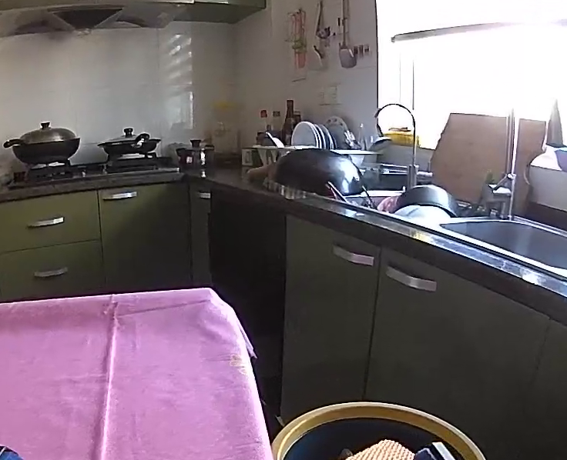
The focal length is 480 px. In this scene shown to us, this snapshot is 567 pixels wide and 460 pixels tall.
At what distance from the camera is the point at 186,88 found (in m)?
2.477

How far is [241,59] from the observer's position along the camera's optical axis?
2522mm

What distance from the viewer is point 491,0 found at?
129.7 centimetres

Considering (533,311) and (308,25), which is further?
(308,25)

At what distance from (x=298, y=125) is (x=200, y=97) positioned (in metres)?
0.825

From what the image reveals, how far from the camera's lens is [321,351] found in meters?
1.175

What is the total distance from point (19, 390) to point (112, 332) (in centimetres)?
16.8

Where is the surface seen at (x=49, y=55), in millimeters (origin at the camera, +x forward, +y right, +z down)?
(2110, -1129, -942)

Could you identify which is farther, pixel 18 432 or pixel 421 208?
pixel 421 208

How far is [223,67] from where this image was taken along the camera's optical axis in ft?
8.401

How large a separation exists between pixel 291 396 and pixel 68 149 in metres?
1.458

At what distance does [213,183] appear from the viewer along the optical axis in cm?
176.0

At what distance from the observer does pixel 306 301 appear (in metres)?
1.221

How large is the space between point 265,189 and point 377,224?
1.831 ft

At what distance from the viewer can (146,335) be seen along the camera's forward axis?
589 millimetres

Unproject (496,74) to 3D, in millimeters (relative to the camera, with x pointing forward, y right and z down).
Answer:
(1337, 671, -509)

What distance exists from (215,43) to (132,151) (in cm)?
84.5

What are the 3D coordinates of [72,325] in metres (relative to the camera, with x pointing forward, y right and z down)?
(0.607, -0.292, 0.128)

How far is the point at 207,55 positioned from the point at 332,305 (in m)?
1.877

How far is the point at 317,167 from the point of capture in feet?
4.517

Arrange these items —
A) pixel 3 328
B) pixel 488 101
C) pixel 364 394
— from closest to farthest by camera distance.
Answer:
1. pixel 3 328
2. pixel 364 394
3. pixel 488 101

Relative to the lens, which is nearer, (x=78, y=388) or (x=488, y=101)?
(x=78, y=388)

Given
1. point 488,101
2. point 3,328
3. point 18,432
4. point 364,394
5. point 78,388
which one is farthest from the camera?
point 488,101
